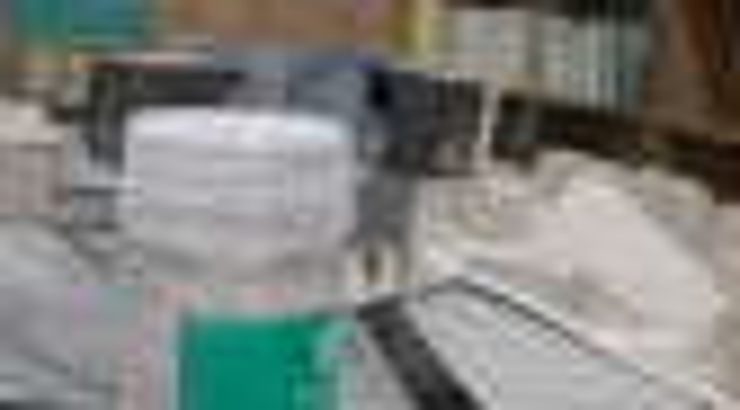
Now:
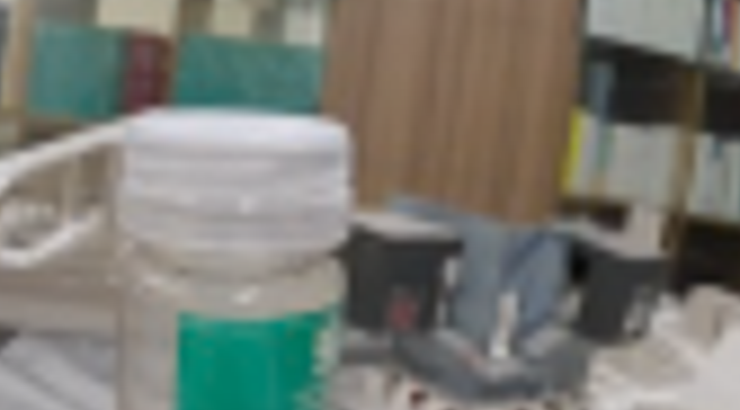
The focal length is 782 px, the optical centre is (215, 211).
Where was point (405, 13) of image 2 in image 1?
out of view
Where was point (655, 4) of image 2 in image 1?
out of view
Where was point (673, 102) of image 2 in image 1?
out of view
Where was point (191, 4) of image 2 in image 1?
out of view
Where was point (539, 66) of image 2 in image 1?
out of view
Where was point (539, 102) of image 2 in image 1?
out of view
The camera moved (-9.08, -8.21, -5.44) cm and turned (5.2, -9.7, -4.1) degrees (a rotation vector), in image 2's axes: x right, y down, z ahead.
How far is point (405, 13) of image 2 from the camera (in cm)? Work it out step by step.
In image 1: out of view, so can't triangulate
Depth by eye ≈ 221.5 cm
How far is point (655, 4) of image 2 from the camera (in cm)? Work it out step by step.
In image 1: out of view, so can't triangulate
Depth by eye ≈ 213.3 cm
